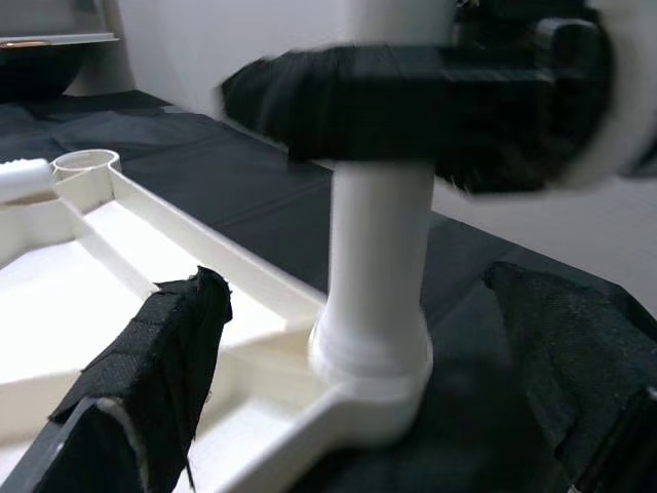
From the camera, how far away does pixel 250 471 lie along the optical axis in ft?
0.505

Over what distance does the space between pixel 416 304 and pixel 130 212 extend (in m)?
0.313

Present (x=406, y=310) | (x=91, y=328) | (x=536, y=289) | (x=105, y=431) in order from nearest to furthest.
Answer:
(x=105, y=431) < (x=536, y=289) < (x=406, y=310) < (x=91, y=328)

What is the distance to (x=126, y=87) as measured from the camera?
88.8 cm

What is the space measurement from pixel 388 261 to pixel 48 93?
36.29 inches

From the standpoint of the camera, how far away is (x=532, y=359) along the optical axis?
8.3 cm

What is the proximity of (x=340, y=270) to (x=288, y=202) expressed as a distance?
0.259 metres

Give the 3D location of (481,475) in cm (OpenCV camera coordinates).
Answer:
(6.6, 9.9, 17.9)

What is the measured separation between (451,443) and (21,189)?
372 mm

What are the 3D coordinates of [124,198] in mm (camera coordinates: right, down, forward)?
(-199, -47, 403)

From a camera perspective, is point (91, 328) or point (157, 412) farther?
point (91, 328)

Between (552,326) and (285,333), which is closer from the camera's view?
(552,326)

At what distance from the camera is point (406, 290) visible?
181 millimetres

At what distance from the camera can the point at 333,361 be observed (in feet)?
0.641

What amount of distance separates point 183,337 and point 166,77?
893 millimetres

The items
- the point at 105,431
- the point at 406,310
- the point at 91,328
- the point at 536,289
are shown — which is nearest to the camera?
the point at 105,431

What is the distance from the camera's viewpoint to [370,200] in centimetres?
15.7

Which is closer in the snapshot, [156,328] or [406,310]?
[156,328]

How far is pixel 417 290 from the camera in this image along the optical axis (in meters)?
0.186

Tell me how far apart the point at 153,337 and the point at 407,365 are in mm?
149

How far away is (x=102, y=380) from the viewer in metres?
0.061

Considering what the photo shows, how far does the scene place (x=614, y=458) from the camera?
6.2 cm

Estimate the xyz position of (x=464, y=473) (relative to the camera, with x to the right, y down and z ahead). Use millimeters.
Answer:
(58, 98, 179)
